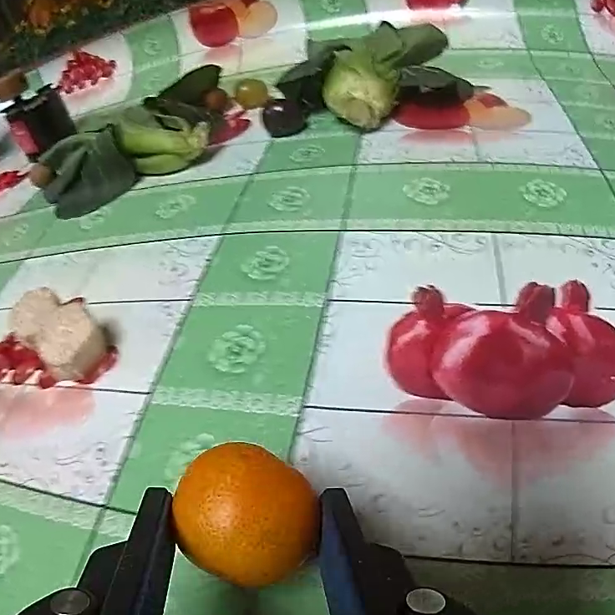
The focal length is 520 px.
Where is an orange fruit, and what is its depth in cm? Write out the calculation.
Location: (247, 513)
Edge pixels: (183, 475), (306, 557)
Size in the image = sqrt((306 - 183)^2 + (557 - 475)^2) = 148 px
Actual size ≈ 3.3 cm
Depth = focal length * actual size / size in the image = 520 * 3.3 / 148 = 11.6 cm
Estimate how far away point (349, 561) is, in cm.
8.9
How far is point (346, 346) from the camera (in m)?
0.179
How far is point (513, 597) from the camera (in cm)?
10.9
